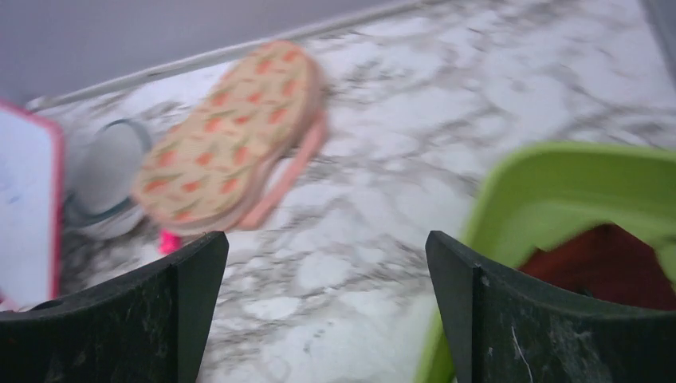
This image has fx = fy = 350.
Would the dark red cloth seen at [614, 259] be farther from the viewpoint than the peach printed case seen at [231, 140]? no
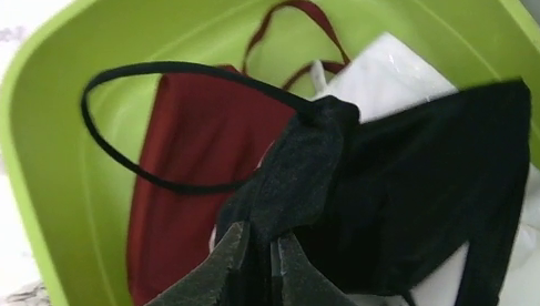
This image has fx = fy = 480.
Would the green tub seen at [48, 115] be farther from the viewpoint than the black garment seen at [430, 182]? yes
